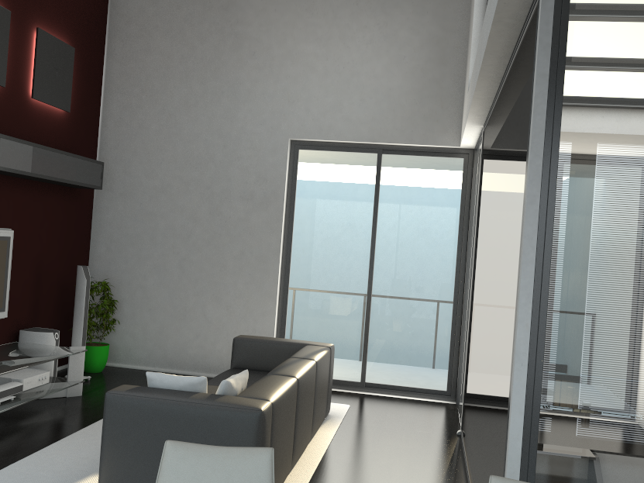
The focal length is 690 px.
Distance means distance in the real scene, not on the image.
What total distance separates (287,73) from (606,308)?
5527 mm

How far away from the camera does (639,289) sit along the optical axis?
2.68 m

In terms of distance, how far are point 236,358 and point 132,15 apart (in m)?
4.24

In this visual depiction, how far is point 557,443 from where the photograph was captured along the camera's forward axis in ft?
8.91

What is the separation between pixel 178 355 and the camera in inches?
304

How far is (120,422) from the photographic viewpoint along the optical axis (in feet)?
12.3

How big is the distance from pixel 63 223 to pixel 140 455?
166 inches

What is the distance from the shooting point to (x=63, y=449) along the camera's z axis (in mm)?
4761

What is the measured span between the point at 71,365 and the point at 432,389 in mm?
3679

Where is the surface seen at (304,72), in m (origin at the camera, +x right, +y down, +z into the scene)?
(-0.19, -1.85, 7.55)

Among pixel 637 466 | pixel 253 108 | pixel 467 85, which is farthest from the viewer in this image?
pixel 253 108

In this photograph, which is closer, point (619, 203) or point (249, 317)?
point (619, 203)

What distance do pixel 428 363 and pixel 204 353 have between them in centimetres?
248

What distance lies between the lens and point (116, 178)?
7872 mm

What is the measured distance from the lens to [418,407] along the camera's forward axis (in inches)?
273

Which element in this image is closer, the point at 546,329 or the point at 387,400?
the point at 546,329

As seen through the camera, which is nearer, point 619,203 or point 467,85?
point 619,203

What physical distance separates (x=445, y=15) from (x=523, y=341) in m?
5.39

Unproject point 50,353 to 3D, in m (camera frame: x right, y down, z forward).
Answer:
(-2.40, 0.99, 6.05)

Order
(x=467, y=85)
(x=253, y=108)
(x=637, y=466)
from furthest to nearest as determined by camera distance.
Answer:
(x=253, y=108) → (x=467, y=85) → (x=637, y=466)

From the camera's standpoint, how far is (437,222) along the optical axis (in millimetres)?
7417

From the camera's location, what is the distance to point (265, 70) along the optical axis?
300 inches

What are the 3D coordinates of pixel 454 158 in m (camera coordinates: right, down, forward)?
(1.42, -0.89, 7.40)
